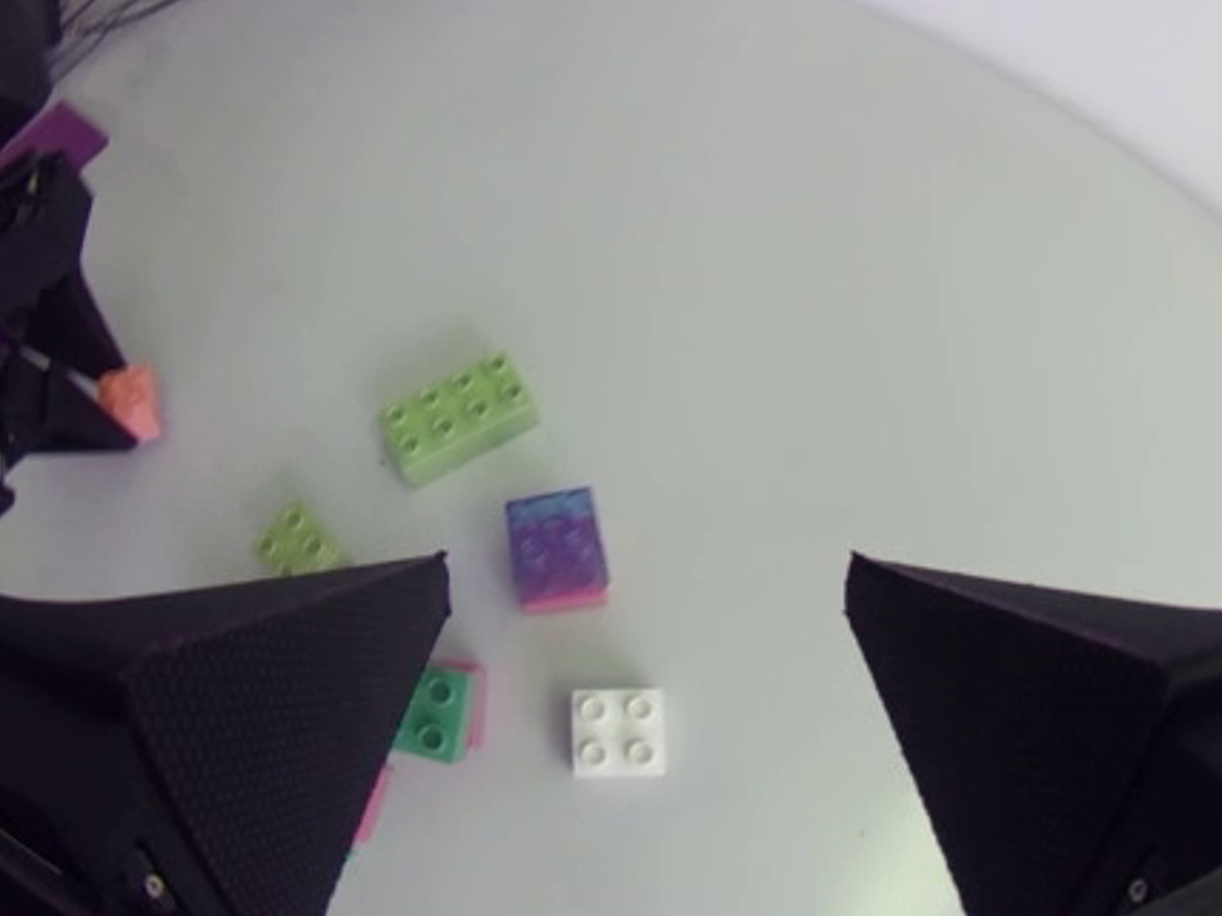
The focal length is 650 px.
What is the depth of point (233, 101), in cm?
41.9
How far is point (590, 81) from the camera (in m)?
0.426
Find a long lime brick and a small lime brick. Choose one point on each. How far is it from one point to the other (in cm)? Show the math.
Long lime brick: pixel (456, 416), depth ≈ 26.1 cm
Small lime brick: pixel (296, 536), depth ≈ 22.9 cm
Difference across the image ≈ 7.8 cm
Depth difference = 26.1 - 22.9 = 3.2 cm
Straight-line distance = sqrt(difference across the image^2 + depth difference^2) = sqrt(7.8^2 + 3.2^2) = 8.4 cm
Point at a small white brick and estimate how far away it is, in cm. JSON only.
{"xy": [622, 734], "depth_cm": 20.3}
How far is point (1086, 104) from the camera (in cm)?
46.7
